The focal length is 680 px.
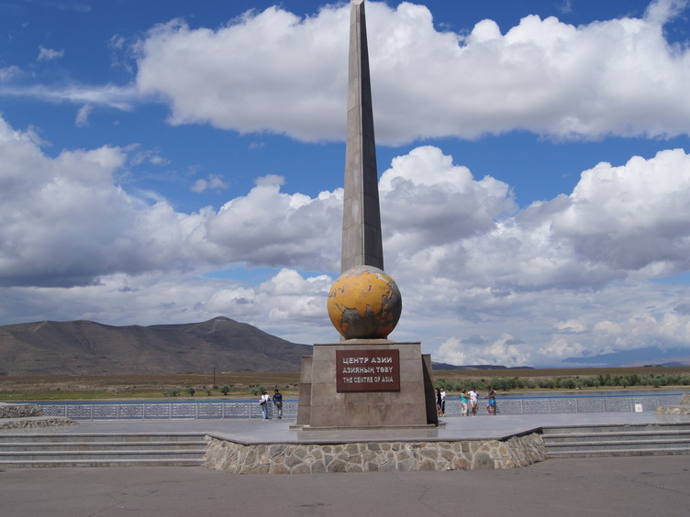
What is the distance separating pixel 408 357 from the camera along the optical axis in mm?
16780

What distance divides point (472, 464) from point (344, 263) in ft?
38.3

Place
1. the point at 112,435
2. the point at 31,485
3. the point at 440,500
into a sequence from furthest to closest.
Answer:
1. the point at 112,435
2. the point at 31,485
3. the point at 440,500

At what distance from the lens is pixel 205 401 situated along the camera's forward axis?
4956cm

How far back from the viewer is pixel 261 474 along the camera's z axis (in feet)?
43.0

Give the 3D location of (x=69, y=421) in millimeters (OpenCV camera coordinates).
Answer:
(-8849, 5229, 21870)

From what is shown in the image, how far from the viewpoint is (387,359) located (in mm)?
16630

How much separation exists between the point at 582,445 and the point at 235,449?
7.63 metres

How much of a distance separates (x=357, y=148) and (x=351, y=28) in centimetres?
515

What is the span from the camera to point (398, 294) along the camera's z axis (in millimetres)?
17282

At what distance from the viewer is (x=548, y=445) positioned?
590 inches

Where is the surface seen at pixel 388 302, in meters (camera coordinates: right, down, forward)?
(1.09, 1.11, 16.86)

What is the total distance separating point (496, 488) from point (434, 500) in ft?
4.85

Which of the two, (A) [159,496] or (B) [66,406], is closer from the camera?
(A) [159,496]

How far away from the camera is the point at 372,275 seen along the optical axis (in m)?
17.0

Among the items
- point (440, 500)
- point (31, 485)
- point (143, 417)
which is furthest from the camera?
point (143, 417)

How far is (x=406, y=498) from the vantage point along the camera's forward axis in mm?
10505

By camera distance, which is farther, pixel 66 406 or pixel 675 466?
pixel 66 406

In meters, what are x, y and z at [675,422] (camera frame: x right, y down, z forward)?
(7.99, 3.96, 16.28)

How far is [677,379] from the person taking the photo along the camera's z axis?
66.6 m

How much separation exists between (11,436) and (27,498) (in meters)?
5.63

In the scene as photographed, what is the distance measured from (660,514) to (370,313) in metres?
8.75
